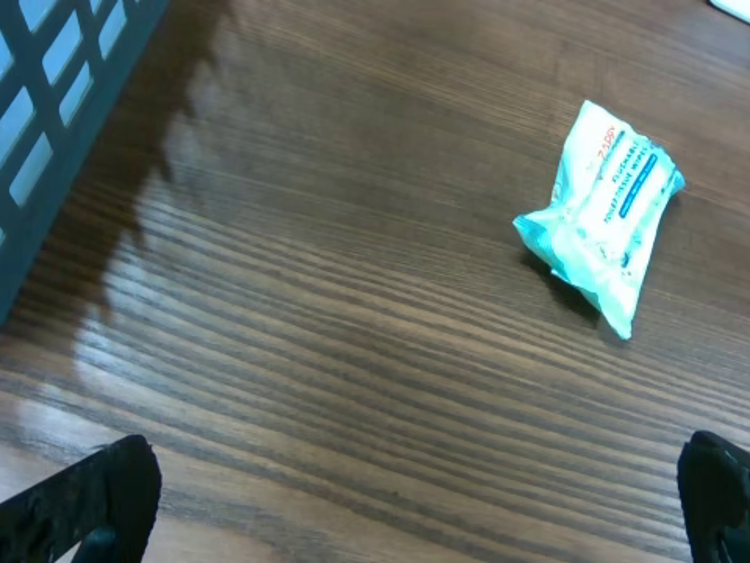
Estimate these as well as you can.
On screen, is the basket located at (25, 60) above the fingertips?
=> Yes
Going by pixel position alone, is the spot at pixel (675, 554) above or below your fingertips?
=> Below
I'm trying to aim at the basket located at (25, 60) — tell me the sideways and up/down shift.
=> Left by 5 inches, up by 3 inches
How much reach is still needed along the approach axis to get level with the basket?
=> 4 inches
